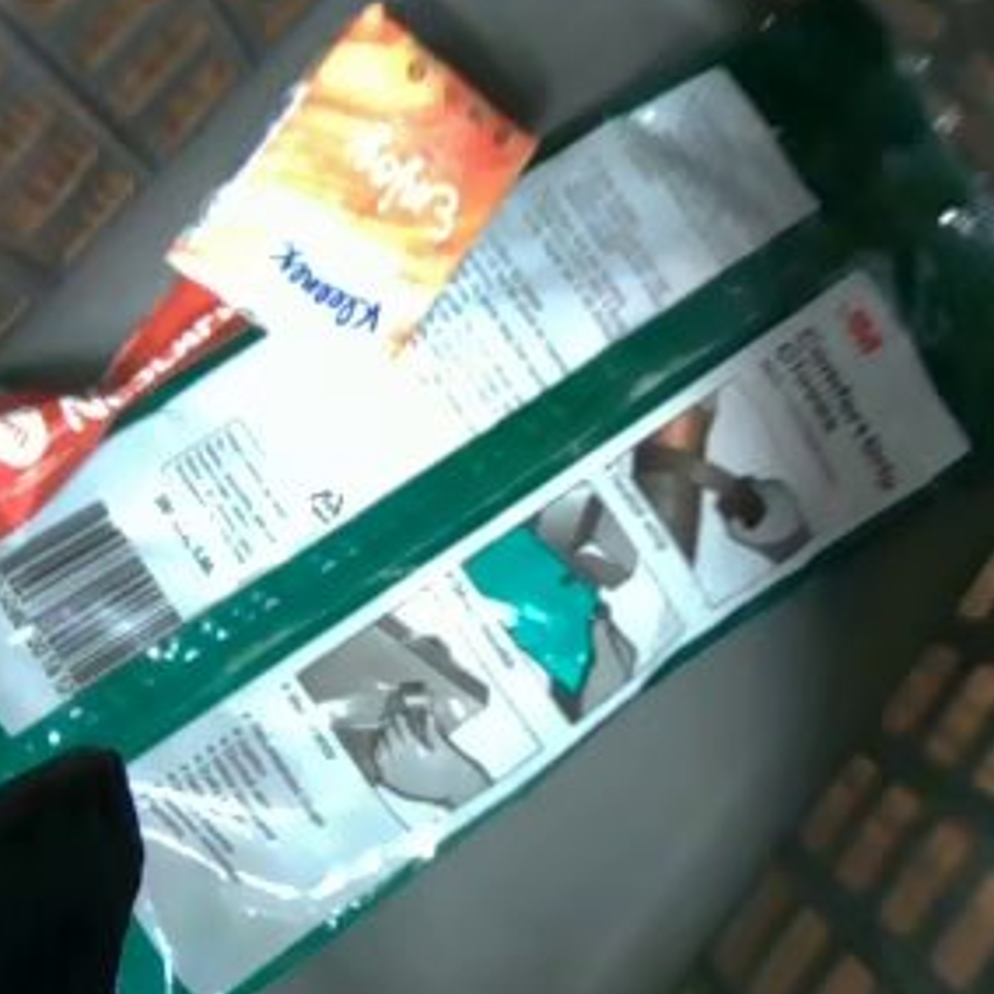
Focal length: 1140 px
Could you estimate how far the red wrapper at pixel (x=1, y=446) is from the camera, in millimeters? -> 252 millimeters
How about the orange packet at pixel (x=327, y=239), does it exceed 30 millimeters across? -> Yes
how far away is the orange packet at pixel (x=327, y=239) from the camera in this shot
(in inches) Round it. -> 10 inches
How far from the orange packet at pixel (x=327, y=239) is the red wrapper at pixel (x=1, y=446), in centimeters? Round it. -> 9 centimeters
